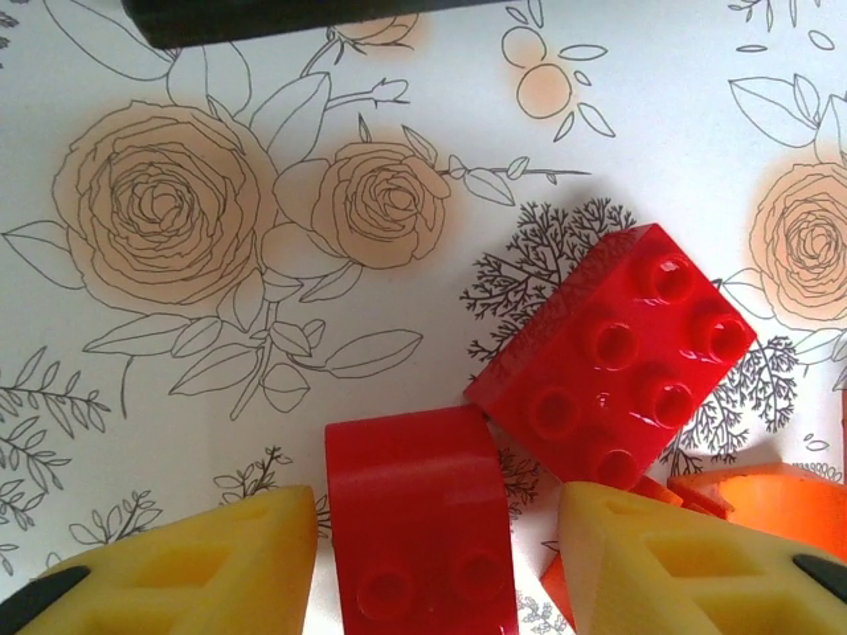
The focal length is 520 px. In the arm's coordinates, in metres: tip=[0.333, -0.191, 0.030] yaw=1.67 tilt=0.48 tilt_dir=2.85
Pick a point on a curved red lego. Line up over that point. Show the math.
Curved red lego: pixel (417, 523)
Going straight down, the gripper lands at: (437, 506)
Gap right in the picture ≈ -0.005 m
Gap up in the picture ≈ 0.000 m
Picture right, in the arm's axes = (cos(yaw), sin(yaw)) = (cos(1.67), sin(1.67)) = (-0.099, 0.995)
Picture up, in the arm's axes = (-sin(yaw), cos(yaw)) = (-0.995, -0.099)
Move = gap right × picture right + gap up × picture up = -0.005 × (-0.099, 0.995) + 0.000 × (-0.995, -0.099) = (0.000, -0.005) m
Goal = tip + move = (0.333, -0.191) + (0.000, -0.005) = (0.333, -0.196) m
Length of the move = √(0.000² + (-0.005)²) = 0.005 m
Lined up before the move (within 0.02 m)? 0.005 < 0.02, so yes
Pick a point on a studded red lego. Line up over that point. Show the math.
Studded red lego: pixel (622, 356)
Going straight down, the gripper lands at: (437, 506)
Gap right in the picture ≈ 0.032 m
Gap up in the picture ≈ 0.027 m
Picture right, in the arm's axes = (cos(yaw), sin(yaw)) = (cos(1.67), sin(1.67)) = (-0.099, 0.995)
Picture up, in the arm's axes = (-sin(yaw), cos(yaw)) = (-0.995, -0.099)
Move = gap right × picture right + gap up × picture up = 0.032 × (-0.099, 0.995) + 0.027 × (-0.995, -0.099) = (-0.030, 0.029) m
Goal = tip + move = (0.333, -0.191) + (-0.030, 0.029) = (0.303, -0.162) m
Length of the move = √((-0.030)² + 0.029²) = 0.042 m
Lined up before the move (within 0.02 m)? 0.042 ≥ 0.02, so no
